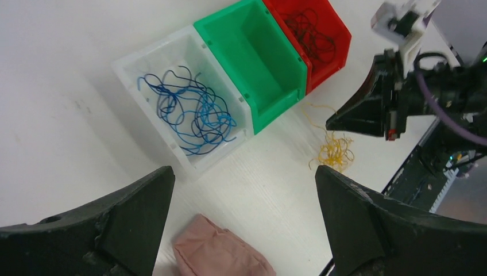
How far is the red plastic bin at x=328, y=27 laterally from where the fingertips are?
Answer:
Right: 0.152 meters.
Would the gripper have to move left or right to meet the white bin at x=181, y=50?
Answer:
Left.
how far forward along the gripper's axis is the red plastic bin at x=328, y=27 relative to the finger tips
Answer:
0.359 meters.
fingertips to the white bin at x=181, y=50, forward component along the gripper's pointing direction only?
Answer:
0.252 meters.
